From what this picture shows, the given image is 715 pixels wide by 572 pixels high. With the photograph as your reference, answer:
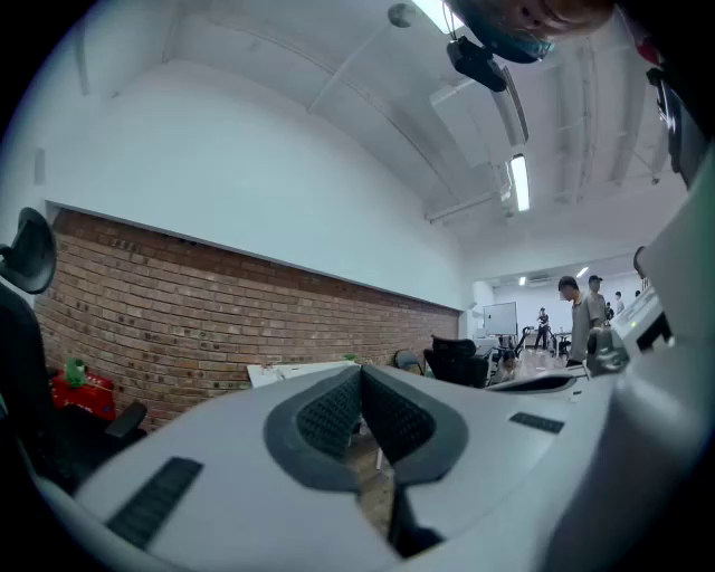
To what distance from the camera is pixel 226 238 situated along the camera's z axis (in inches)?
30.83

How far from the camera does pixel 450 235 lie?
10.763 ft

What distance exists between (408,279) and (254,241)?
1.559 m

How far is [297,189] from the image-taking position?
1.110m

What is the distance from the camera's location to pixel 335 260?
125.9 centimetres

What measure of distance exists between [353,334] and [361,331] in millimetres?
94

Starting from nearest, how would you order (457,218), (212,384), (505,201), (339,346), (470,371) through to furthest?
(212,384) → (470,371) → (339,346) → (505,201) → (457,218)

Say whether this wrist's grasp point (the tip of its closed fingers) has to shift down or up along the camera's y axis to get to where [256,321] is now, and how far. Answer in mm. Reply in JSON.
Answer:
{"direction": "down", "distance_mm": 178}

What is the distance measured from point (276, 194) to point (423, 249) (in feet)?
6.415

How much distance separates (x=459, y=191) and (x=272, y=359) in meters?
3.399

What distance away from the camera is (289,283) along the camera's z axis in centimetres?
114.6

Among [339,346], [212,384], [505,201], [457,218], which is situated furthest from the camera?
[457,218]

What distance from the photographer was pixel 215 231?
0.742 meters

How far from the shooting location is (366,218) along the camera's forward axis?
1.564m

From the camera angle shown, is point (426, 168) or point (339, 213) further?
point (426, 168)

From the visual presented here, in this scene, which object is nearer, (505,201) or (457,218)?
(505,201)

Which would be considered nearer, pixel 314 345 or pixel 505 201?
pixel 314 345

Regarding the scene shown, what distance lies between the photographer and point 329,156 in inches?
52.90

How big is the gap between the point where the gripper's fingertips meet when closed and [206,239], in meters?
1.061

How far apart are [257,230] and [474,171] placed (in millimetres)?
2955

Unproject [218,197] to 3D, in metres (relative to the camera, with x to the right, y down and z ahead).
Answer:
(-0.813, -0.511, 0.752)

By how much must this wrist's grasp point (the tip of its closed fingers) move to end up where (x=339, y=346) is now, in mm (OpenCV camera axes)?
(-162, 458, 1219)

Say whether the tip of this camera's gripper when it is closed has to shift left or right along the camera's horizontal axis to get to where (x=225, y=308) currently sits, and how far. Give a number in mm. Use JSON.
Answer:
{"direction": "left", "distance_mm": 800}

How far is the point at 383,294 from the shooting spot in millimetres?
1776

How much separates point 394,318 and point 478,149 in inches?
84.12

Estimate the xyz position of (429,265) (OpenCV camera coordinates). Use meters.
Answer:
(1.033, -0.280, 2.315)

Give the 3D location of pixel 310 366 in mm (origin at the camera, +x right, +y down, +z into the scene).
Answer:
(-333, 575, 1083)
